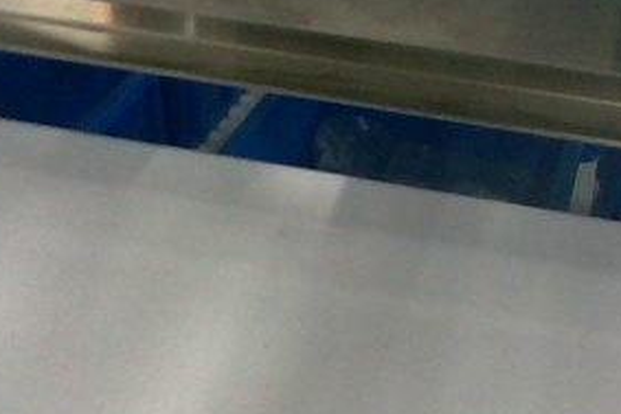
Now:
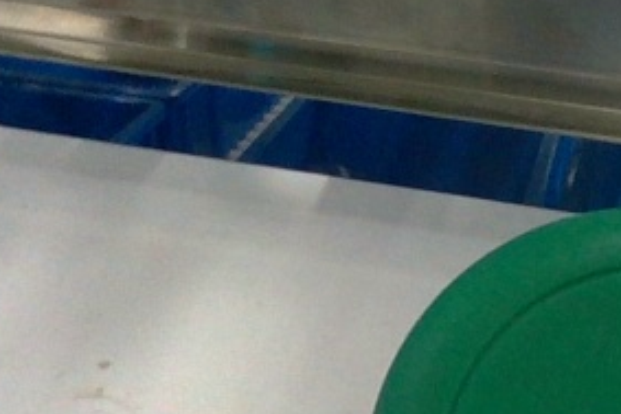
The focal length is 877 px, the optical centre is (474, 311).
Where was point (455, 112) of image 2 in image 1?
[498, 121]
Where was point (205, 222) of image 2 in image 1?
[202, 238]
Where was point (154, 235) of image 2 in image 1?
[144, 255]
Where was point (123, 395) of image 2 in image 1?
out of view
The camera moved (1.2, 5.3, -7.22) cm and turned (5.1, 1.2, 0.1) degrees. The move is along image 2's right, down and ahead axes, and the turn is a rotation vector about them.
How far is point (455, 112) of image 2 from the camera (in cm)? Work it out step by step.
In image 1: (498, 121)
Lens distortion: small
Corrected for the turn = (498, 121) rotated by (-5.1, -1.2, -0.1) degrees = (479, 201)
Parallax in y = 201 - 112 = 89 px
Pixels from centre = 201 - 311 = -110 px
Depth = (focal length * move down - pixels from centre * move ahead) / parallax = (877 * 5.3 - (-110) * (-7.22)) / 89 = (4648.1 - 794.2) / 89 = 3853.9 / 89 = 43.3 cm
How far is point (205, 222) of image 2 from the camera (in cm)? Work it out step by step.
In image 1: (202, 238)
Lens distortion: small
Corrected for the turn = (202, 238) rotated by (-5.1, -1.2, -0.1) degrees = (183, 316)
Parallax in y = 316 - 222 = 94 px
Pixels from centre = 316 - 311 = 5 px
Depth = (focal length * move down - pixels from centre * move ahead) / parallax = (877 * 5.3 - 5 * (-7.22)) / 94 = (4648.1 - (-36.1)) / 94 = 4684.2 / 94 = 49.8 cm
